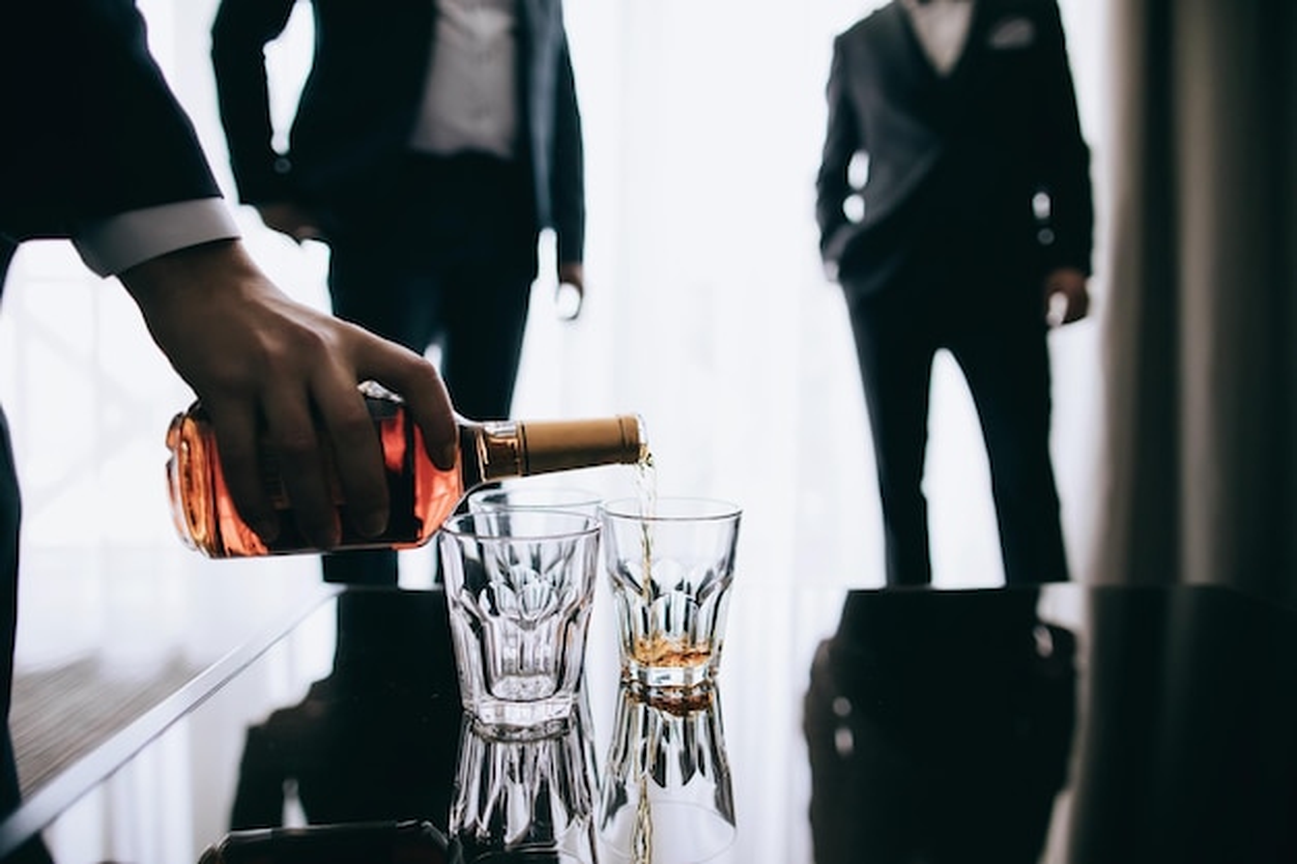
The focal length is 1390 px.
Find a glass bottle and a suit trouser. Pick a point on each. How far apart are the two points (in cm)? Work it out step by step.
Glass bottle: pixel (402, 475), depth ≈ 85.9 cm
Suit trouser: pixel (440, 284), depth ≈ 195.9 cm
Difference in the image plane ≈ 27.4 cm
Depth difference = 195.9 − 85.9 = 110.0 cm
Total distance = √(difference in the image plane² + depth difference²) = √(27.4² + 110.0²) = 113.4 cm
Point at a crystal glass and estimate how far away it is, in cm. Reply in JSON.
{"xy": [519, 612], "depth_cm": 81.4}
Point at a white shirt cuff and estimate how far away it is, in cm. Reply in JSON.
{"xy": [152, 233], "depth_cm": 84.3}
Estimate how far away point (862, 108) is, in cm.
214.2
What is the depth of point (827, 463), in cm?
255.6
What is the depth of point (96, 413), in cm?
252.0
